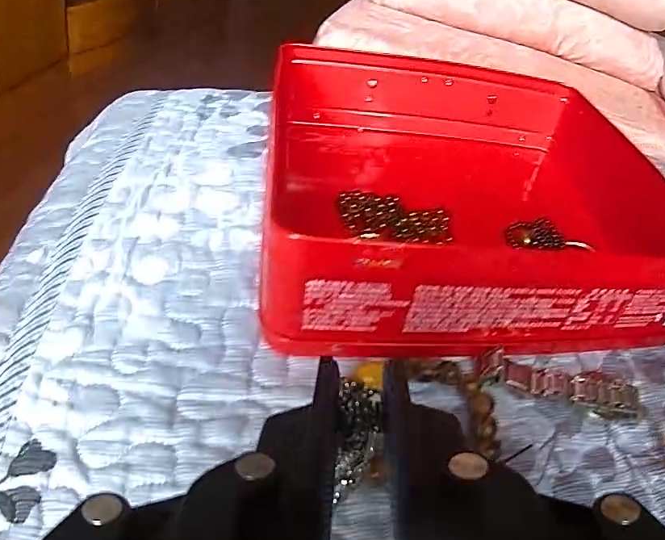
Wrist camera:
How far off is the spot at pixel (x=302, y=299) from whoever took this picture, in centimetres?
19.4
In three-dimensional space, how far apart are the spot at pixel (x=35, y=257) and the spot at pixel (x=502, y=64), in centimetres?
79.1
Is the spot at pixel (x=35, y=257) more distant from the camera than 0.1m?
yes
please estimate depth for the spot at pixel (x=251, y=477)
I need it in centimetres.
7.7
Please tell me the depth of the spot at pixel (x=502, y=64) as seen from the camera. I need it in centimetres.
77.9
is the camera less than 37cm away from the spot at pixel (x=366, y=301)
yes
